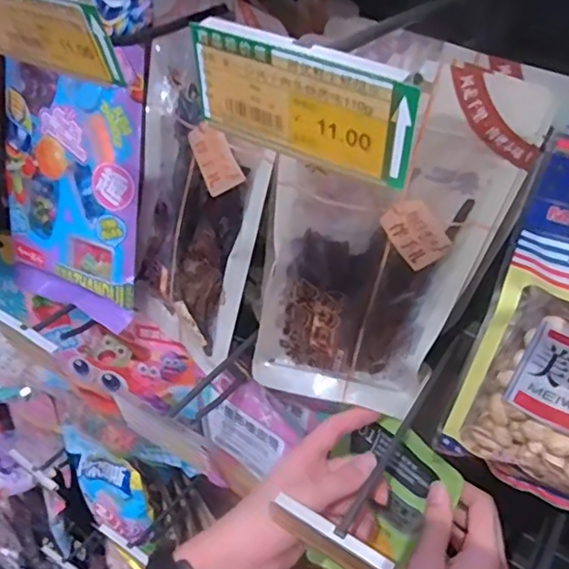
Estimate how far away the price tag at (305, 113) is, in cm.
21.6
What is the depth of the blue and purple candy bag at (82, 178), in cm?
49.6
